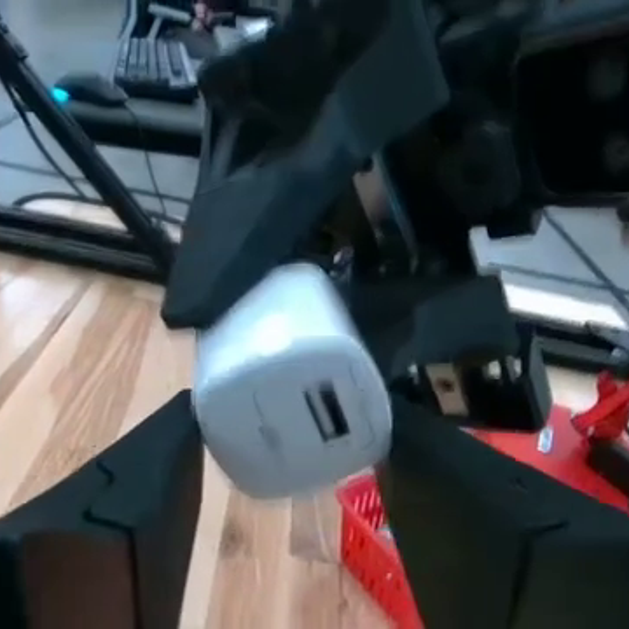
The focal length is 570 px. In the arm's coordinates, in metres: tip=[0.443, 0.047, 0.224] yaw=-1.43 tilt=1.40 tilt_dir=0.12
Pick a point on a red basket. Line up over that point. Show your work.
Red basket: at (369, 556)
Spot straight below the gripper: (291, 413)
Gap right in the image: about 0.102 m
Gap up in the image: about 0.133 m (as if seen from straight overhead; perspective puts the point's pixel below the landing spot)
Image right, in the arm's axes = (cos(yaw), sin(yaw)) = (cos(-1.43), sin(-1.43)) = (0.140, -0.990)
Image up, in the arm's axes = (-sin(yaw), cos(yaw)) = (0.990, 0.140)
Move = gap right * image right + gap up * image up = 0.102 * (0.140, -0.990) + 0.133 * (0.990, 0.140) = (0.146, -0.082) m
Target = tip + move = (0.443, 0.047) + (0.146, -0.082) = (0.589, -0.035) m
Length of the move = sqrt(0.146^2 + (-0.082)^2) = 0.167 m
Lined up before moving (within 0.02 m)? 0.167 >= 0.02, so no
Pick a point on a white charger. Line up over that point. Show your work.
White charger: at (292, 402)
Spot straight below the gripper: (291, 413)
Gap right in the image: about -0.005 m
Gap up in the image: about -0.018 m
Image right, in the arm's axes = (cos(yaw), sin(yaw)) = (cos(-1.43), sin(-1.43)) = (0.140, -0.990)
Image up, in the arm's axes = (-sin(yaw), cos(yaw)) = (0.990, 0.140)
Move = gap right * image right + gap up * image up = -0.005 * (0.140, -0.990) + (-0.018) * (0.990, 0.140) = (-0.019, 0.002) m
Target = tip + move = (0.443, 0.047) + (-0.019, 0.002) = (0.424, 0.049) m
Length of the move = sqrt((-0.019)^2 + 0.002^2) = 0.019 m
Lined up before moving (within 0.02 m)? 0.019 < 0.02, so yes
